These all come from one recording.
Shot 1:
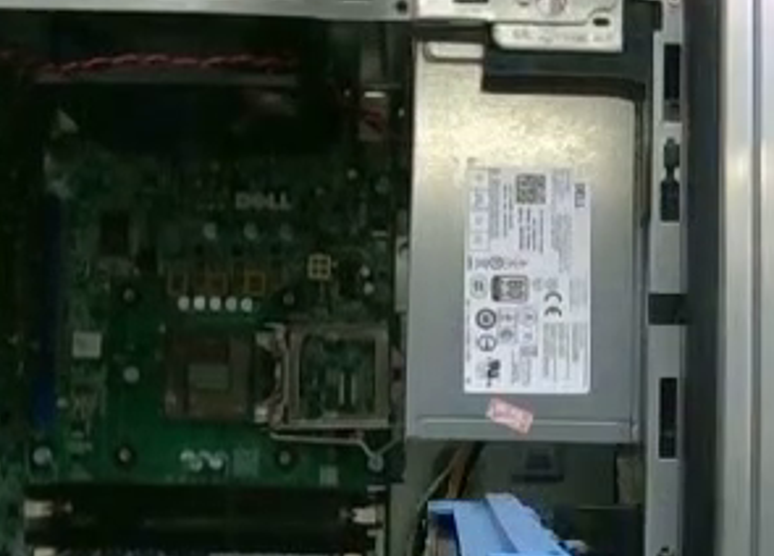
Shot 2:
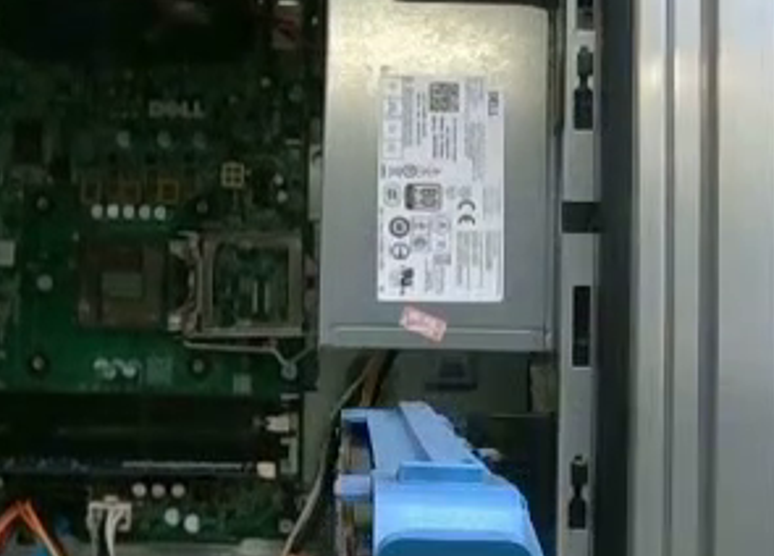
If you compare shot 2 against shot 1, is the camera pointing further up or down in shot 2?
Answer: down
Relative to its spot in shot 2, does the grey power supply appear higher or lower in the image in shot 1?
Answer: lower
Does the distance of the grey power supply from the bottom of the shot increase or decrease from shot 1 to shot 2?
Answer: increase
